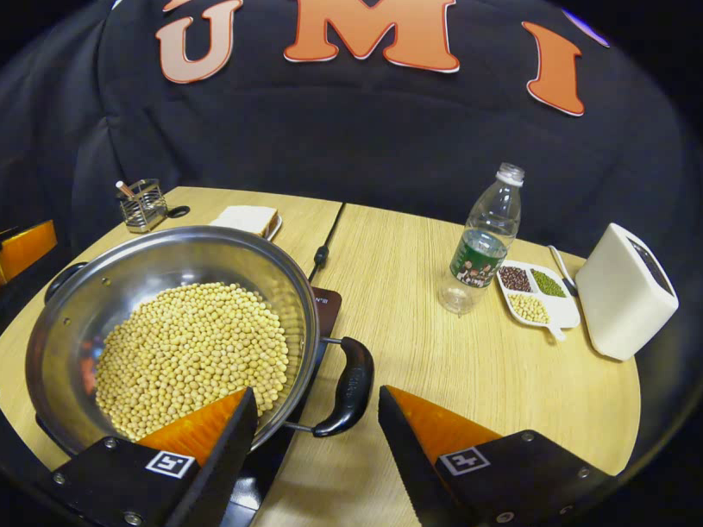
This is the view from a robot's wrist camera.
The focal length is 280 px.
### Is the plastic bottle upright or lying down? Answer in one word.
Upright

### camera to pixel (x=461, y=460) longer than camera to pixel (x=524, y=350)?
no

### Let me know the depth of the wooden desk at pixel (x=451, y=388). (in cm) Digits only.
25.9

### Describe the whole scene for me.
A light wooden table stands in front of a dark cloth backdrop with large orange letters on it. On the left is a wide metal pot holding many pale yellow beans, with a small wire basket behind it. On the right are a clear plastic bottle, a white divided dish with beans of different colours, and a white box-shaped appliance.

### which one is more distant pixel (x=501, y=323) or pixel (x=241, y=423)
pixel (x=501, y=323)

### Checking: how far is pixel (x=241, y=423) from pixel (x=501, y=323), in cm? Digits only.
34.9

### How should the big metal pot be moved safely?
Hold it firmly by its black handles and keep it level so nothing spills.

